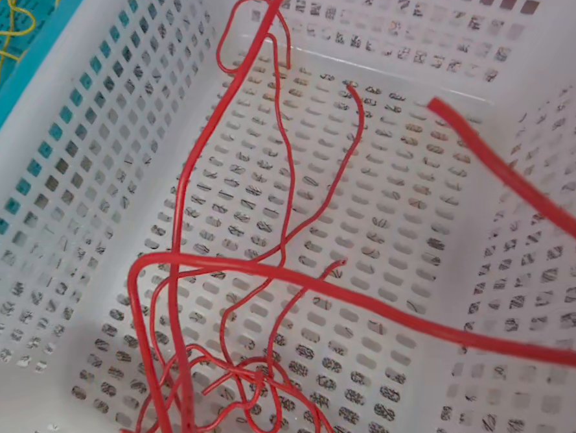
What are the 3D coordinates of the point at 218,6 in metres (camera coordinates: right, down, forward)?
(-0.052, -0.138, 0.306)

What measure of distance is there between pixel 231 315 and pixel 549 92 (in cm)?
21.6

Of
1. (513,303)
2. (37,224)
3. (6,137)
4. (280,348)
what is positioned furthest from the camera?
(280,348)

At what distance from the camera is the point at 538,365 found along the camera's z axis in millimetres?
198

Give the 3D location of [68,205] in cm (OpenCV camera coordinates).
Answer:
(-12.2, -0.6, 22.1)

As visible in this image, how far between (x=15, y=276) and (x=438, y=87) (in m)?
0.285

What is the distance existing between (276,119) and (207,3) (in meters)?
0.087

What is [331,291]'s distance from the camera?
0.856 feet

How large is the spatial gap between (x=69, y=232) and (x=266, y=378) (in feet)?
0.438

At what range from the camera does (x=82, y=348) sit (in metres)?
0.246

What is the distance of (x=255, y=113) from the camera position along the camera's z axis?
12.16 inches

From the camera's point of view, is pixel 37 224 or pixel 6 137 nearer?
pixel 6 137

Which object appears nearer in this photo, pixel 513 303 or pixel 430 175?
pixel 513 303

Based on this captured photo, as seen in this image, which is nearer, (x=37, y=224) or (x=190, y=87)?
(x=37, y=224)

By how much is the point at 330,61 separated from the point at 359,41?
0.88 inches

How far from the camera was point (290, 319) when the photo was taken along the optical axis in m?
0.259

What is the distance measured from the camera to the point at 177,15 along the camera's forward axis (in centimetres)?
26.8

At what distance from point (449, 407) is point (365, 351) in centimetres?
4.5

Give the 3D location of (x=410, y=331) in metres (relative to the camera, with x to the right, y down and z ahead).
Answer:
(0.064, 0.060, 0.262)

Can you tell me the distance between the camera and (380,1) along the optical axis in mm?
298

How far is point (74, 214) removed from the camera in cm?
22.6

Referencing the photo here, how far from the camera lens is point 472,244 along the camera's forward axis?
0.912 ft

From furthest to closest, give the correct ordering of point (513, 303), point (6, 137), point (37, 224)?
point (513, 303), point (37, 224), point (6, 137)
